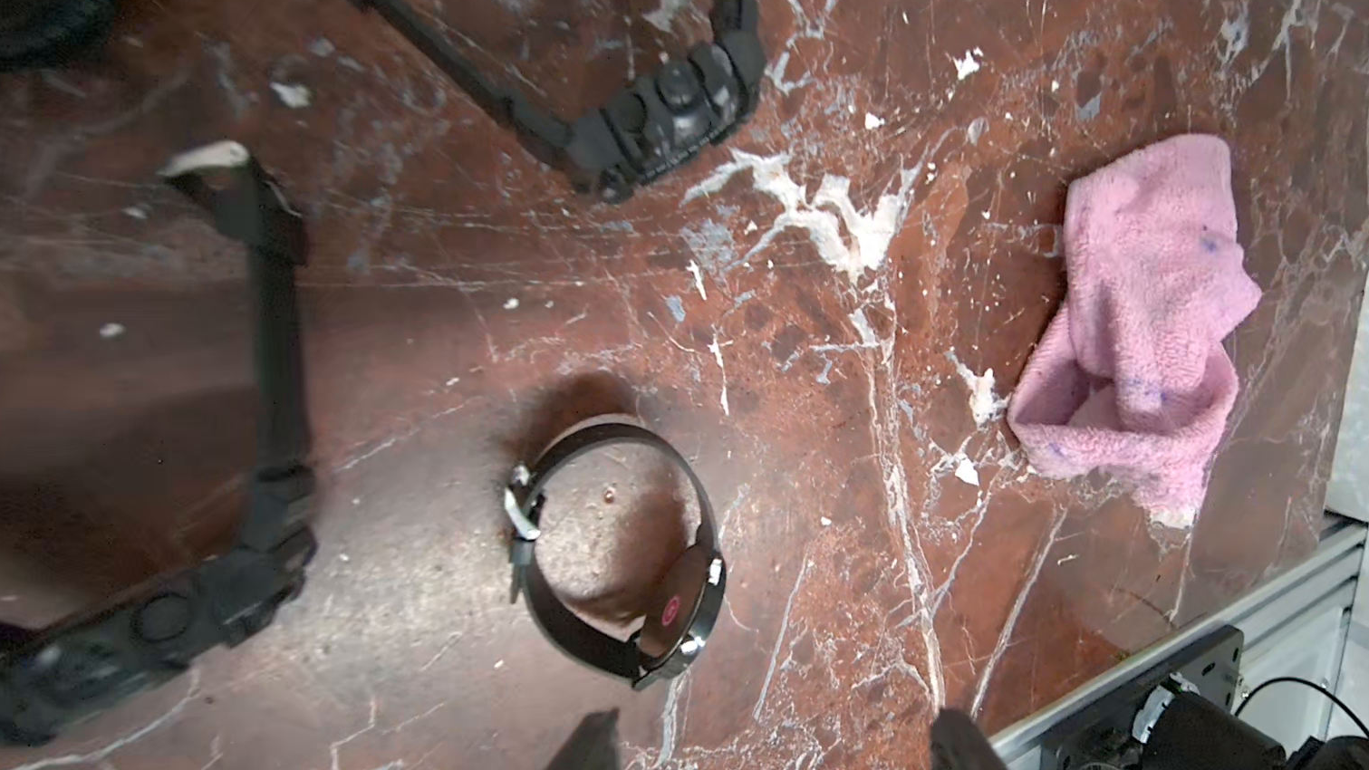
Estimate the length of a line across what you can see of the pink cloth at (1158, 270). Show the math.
Actual span: about 16.6 cm
Opposite edges: (1103, 469), (1197, 135)
Apparent span = sqrt((1197 - 1103)^2 + (469 - 135)^2) = 347 px
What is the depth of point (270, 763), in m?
0.17
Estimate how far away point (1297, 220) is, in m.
0.38
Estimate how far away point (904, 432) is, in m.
0.26
